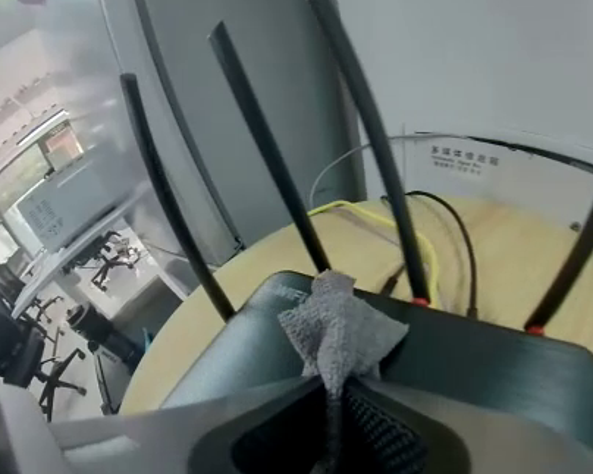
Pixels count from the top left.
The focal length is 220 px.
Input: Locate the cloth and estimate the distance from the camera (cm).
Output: (x=338, y=323), 10.2 cm
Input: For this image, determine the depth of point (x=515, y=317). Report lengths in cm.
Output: Around 12.1 cm.
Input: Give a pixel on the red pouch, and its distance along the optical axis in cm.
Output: I can't tell, because I don't see any red pouch.
